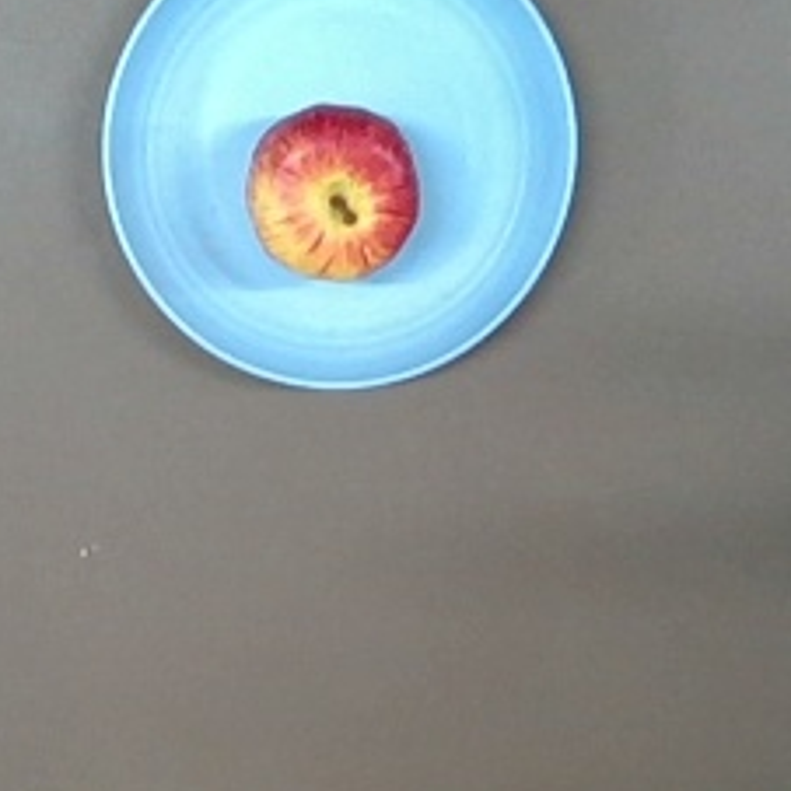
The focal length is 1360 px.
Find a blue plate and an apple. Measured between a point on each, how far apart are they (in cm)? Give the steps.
Blue plate: pixel (365, 8), depth ~ 57.4 cm
Apple: pixel (334, 194), depth ~ 53.1 cm
Gap in the image plane ~ 8.9 cm
Depth gap = 57.4 - 53.1 = 4.3 cm
Total distance = sqrt(gap in the image plane**2 + depth gap**2) = sqrt(8.9**2 + 4.3**2) = 9.9 cm
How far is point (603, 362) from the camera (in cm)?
60.8
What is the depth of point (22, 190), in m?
0.599
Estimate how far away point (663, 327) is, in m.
0.604
